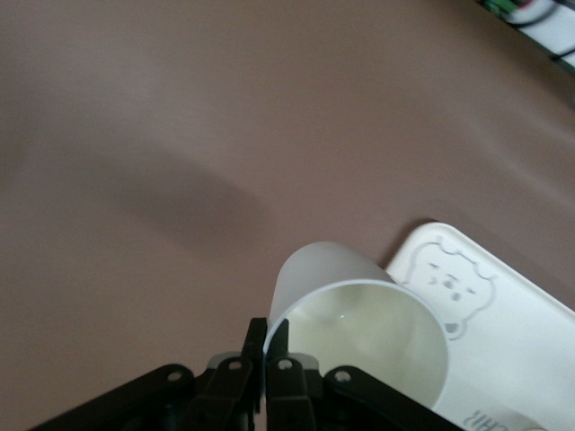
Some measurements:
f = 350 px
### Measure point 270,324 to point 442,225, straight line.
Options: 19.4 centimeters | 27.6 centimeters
27.6 centimeters

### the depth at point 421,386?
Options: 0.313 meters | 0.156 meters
0.156 meters

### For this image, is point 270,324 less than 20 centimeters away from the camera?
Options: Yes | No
Yes

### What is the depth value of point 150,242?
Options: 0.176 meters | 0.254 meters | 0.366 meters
0.366 meters

